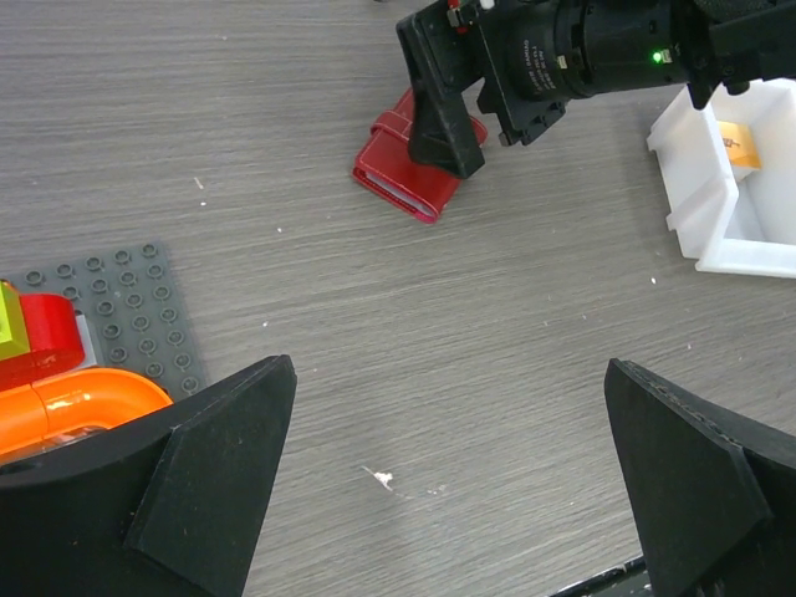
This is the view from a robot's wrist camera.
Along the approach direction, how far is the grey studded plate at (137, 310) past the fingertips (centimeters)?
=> Close to 12.8 centimeters.
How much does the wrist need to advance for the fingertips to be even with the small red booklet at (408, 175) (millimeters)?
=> Still 253 millimeters.
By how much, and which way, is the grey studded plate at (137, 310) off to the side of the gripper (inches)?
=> 7.7 inches to the left or so.
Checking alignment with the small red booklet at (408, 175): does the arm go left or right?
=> Left, judging by the image.
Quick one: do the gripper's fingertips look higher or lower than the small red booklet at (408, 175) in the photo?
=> The gripper's fingertips are lower in the photo.
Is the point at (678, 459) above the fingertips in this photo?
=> No.
